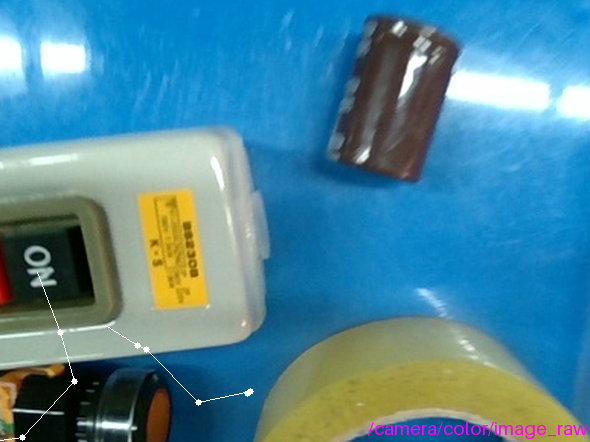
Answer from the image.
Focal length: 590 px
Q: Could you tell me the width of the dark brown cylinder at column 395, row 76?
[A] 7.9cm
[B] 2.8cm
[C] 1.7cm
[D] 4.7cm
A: [B]
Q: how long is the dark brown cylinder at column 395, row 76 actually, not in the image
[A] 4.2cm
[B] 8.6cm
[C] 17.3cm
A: [A]
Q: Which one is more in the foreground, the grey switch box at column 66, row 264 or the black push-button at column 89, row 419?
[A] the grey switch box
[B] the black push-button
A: [A]
